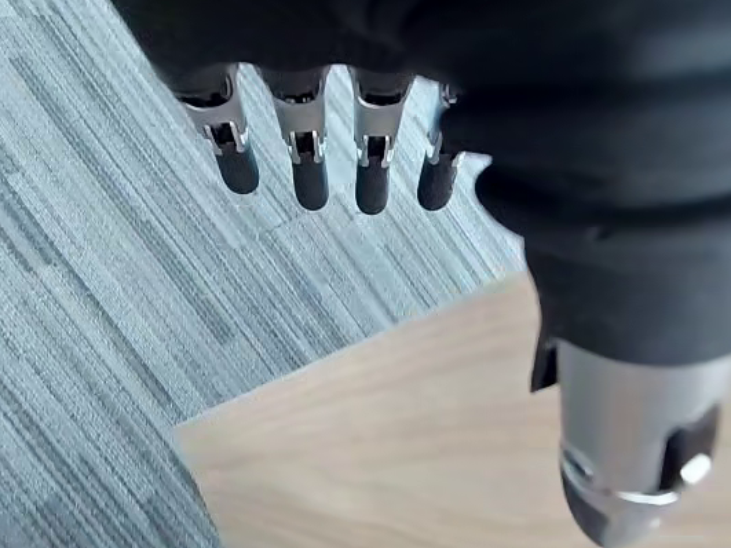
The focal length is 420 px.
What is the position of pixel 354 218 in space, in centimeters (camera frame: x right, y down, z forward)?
(-2.5, -12.3, 91.8)

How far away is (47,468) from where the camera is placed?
462 millimetres

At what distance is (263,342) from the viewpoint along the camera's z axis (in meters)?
0.679

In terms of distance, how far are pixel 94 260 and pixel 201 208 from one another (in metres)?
0.186

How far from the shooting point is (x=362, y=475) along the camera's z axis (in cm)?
23.9

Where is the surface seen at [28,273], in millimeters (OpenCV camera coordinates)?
(-423, -1, 521)

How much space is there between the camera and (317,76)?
0.411 feet

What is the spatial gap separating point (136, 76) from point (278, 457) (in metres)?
0.711

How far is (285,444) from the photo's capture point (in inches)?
11.59

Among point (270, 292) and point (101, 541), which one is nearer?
point (101, 541)

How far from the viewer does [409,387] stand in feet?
0.631

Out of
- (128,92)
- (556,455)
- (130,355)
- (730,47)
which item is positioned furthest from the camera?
(128,92)

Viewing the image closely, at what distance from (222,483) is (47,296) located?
1.095 feet

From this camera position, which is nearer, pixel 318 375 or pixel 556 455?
pixel 556 455

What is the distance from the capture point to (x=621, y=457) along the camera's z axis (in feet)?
0.216

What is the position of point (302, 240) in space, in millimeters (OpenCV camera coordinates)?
(-123, -65, 808)

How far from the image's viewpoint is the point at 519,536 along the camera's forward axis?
170 millimetres

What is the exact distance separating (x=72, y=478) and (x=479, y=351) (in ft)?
1.751

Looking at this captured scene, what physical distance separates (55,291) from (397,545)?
527mm

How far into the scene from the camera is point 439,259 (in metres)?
1.050

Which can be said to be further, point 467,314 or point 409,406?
point 409,406

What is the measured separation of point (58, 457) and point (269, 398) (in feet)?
1.154

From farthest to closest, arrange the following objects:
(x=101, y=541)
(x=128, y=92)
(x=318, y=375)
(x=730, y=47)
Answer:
(x=128, y=92)
(x=101, y=541)
(x=318, y=375)
(x=730, y=47)
